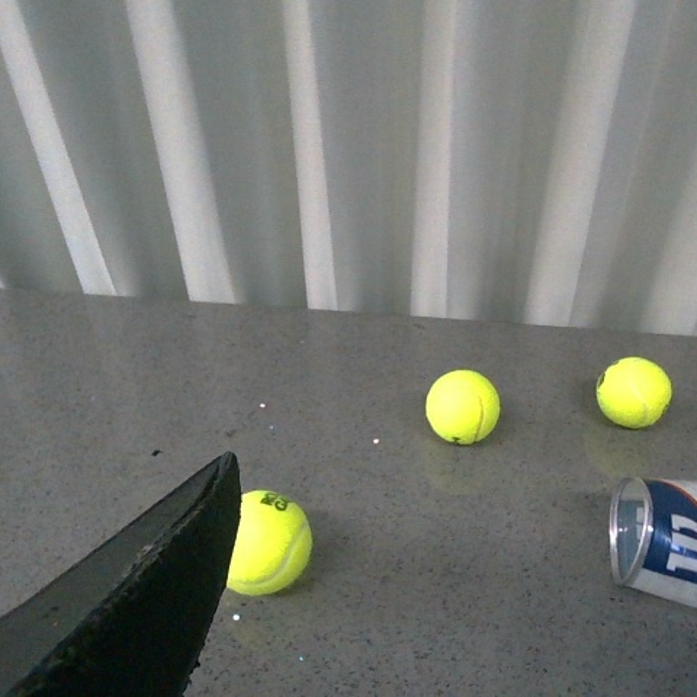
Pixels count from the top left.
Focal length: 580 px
Q: lateral offset of the can from the gripper fingers?
A) left by 15.0 centimetres B) right by 15.0 centimetres
A: B
Q: How far away along the pointing direction is the can from the gripper fingertips?
A) 8.8 centimetres B) 18.1 centimetres C) 4.3 centimetres
A: B
Q: vertical distance from gripper axis to the can (tool frame)?
A) up by 21.8 centimetres B) down by 21.8 centimetres
A: B
